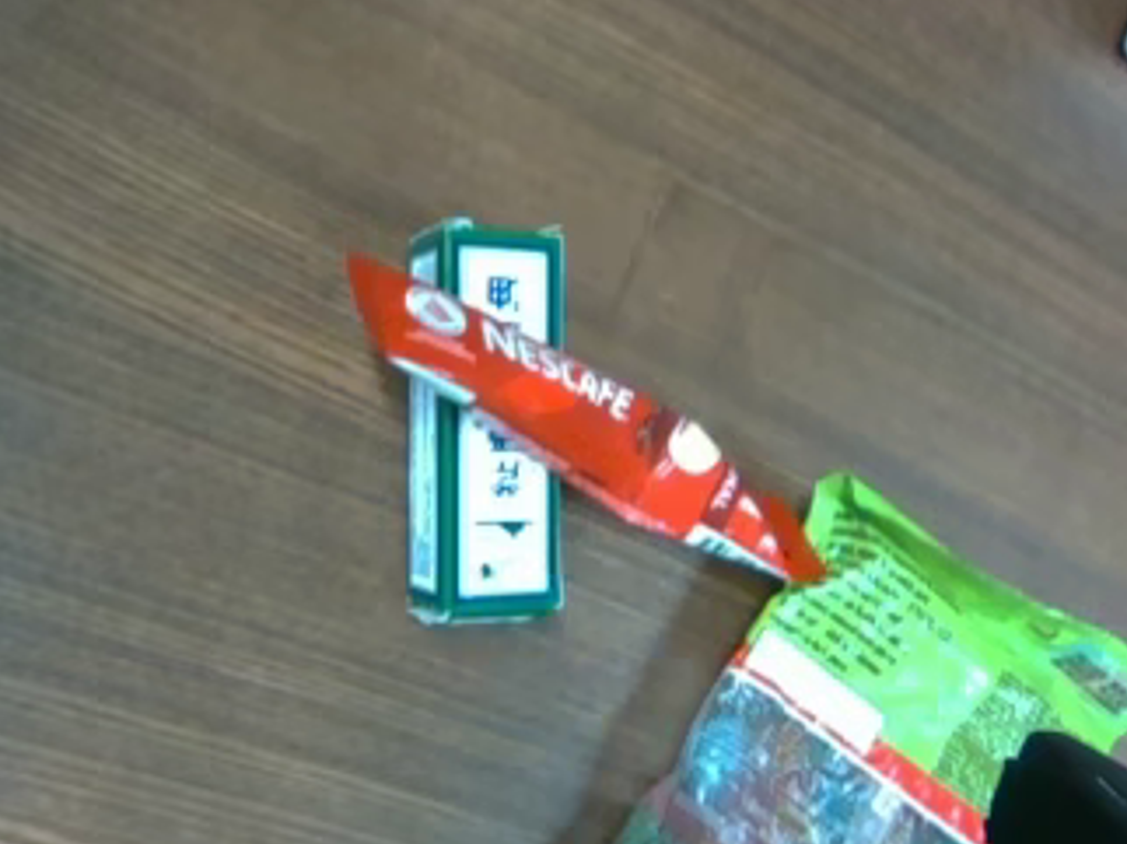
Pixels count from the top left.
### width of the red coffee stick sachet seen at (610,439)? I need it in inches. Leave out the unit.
1.0

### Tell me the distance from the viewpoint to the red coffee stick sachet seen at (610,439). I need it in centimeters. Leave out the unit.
28.2

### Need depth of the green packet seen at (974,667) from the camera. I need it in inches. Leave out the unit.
12.6

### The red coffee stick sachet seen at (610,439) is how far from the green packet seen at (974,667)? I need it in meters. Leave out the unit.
0.134

